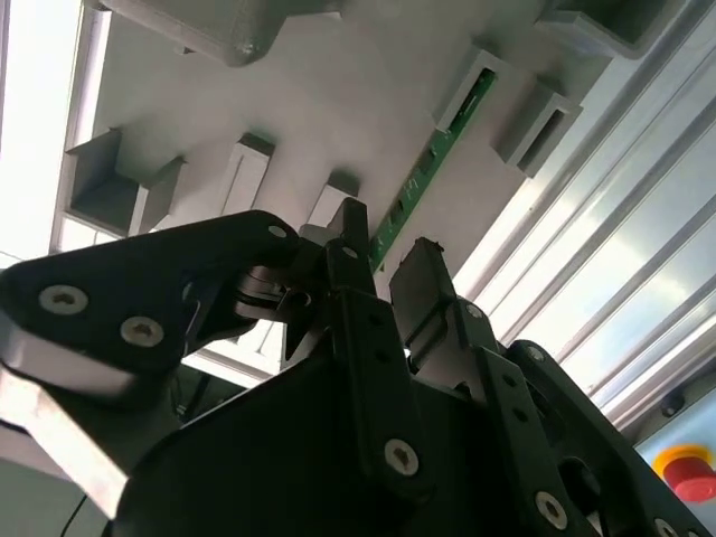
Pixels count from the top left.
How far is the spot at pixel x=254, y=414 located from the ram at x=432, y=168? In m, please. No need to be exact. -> 0.16 m
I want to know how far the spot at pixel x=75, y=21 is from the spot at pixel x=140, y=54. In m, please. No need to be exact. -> 0.03 m
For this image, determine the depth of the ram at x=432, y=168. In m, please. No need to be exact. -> 0.20 m
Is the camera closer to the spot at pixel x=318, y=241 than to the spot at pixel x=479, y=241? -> yes
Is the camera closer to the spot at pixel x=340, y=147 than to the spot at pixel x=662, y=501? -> no
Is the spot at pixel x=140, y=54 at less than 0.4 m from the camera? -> yes
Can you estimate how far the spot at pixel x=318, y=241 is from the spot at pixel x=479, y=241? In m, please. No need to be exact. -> 0.14 m
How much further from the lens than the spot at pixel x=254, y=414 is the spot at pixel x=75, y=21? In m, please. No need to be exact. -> 0.13 m
